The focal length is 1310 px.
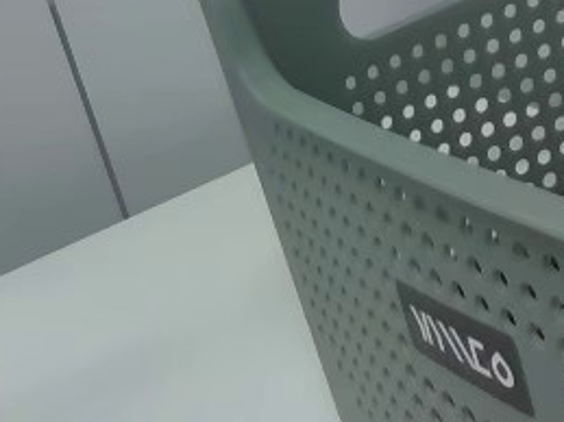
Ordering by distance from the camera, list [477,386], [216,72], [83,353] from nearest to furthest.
[477,386], [83,353], [216,72]

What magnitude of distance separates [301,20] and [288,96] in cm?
11.0

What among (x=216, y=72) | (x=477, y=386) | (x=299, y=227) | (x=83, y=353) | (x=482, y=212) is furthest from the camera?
(x=216, y=72)

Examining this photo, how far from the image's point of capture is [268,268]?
2.094ft

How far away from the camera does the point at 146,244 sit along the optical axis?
0.707 m

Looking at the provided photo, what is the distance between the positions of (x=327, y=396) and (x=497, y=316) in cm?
22.5

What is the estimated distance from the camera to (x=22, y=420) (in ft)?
1.874

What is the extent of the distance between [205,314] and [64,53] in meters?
0.250

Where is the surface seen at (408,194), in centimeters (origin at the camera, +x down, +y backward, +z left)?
(-0.4, -31.7, -3.0)

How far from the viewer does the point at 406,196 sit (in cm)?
32.1

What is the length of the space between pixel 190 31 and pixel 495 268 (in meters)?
0.541

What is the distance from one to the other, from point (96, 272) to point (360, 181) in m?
0.367

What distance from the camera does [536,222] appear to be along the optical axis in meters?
0.261

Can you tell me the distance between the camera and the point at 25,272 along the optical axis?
719mm

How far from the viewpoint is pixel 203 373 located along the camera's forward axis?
567 millimetres

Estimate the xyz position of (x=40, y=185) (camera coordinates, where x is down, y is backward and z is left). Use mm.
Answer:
(-16, -816, 151)

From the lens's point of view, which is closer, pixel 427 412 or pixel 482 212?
pixel 482 212

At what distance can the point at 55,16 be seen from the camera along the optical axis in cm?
78.4

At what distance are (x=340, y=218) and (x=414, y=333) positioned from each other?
39mm

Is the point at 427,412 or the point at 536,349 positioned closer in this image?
the point at 536,349

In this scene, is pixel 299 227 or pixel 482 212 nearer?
pixel 482 212

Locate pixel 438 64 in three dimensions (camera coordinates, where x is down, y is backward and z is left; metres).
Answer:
(-0.055, -0.499, -0.058)

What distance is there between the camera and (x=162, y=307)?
63.3 centimetres
